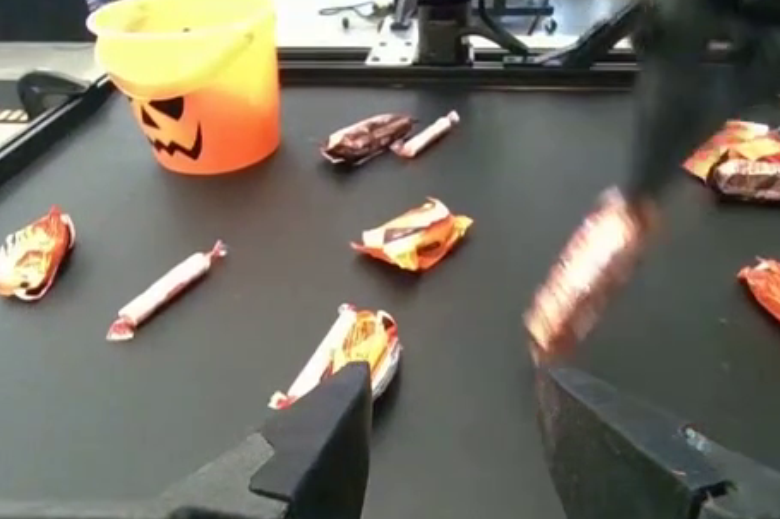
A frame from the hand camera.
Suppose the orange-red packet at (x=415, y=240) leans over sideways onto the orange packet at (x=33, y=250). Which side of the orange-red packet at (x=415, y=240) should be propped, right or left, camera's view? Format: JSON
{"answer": "left"}
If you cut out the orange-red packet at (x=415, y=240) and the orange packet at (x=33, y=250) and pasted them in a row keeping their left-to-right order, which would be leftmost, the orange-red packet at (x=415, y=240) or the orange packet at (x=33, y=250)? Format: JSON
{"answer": "the orange packet"}
